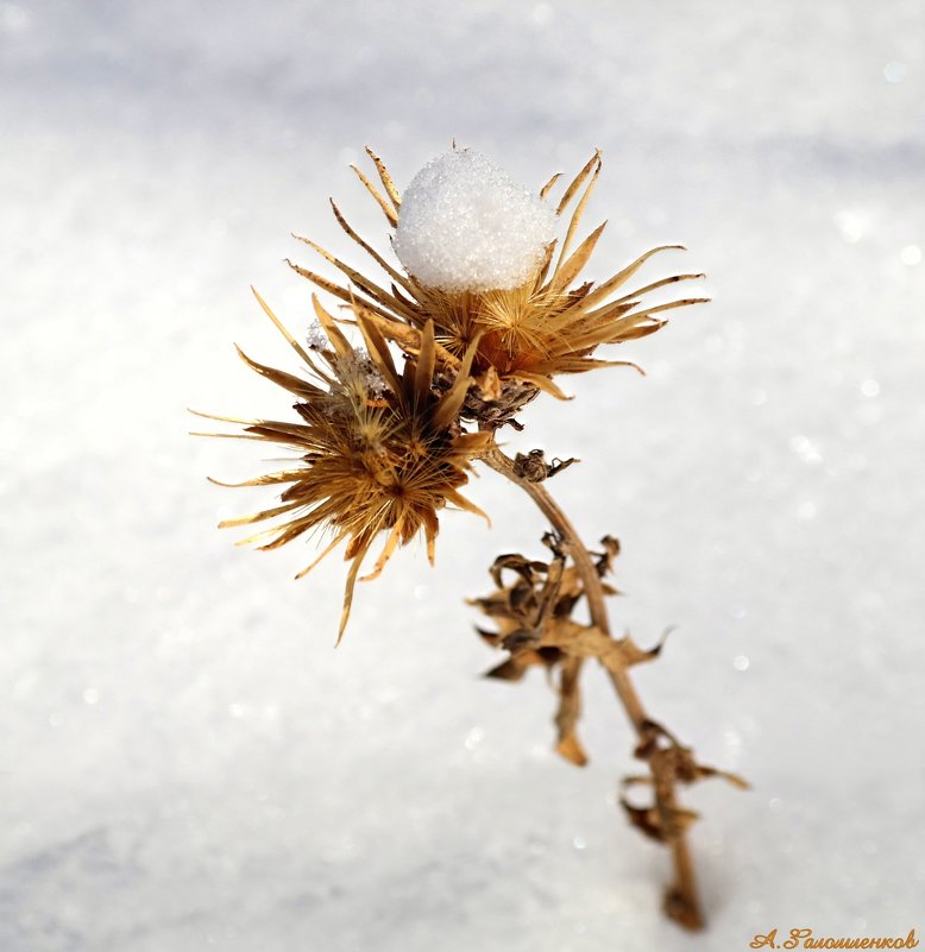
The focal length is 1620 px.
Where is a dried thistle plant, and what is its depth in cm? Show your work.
Location: (452, 420)
Edges: (369, 152), (684, 925)
Apparent span = √((684 − 369)² + (925 − 152)²) = 835 px
True span ≈ 7.7 cm
Distance = focal length × true span ÷ apparent span = 1620 × 7.7 ÷ 835 = 14.9 cm
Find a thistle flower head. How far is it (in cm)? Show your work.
Location: (497, 278)
Edges: (337, 218), (650, 332)
Apparent span = √((650 − 337)² + (332 − 218)²) = 333 px
True span ≈ 3.1 cm
Distance = focal length × true span ÷ apparent span = 1620 × 3.1 ÷ 333 = 15.1 cm
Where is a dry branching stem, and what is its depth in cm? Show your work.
Location: (629, 700)
Edges: (494, 447), (700, 925)
Apparent span = √((700 − 494)² + (925 − 447)²) = 520 px
True span ≈ 6.3 cm
Distance = focal length × true span ÷ apparent span = 1620 × 6.3 ÷ 520 = 19.6 cm
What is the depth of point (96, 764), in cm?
24.0
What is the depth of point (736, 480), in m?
0.268
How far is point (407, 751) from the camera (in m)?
0.247
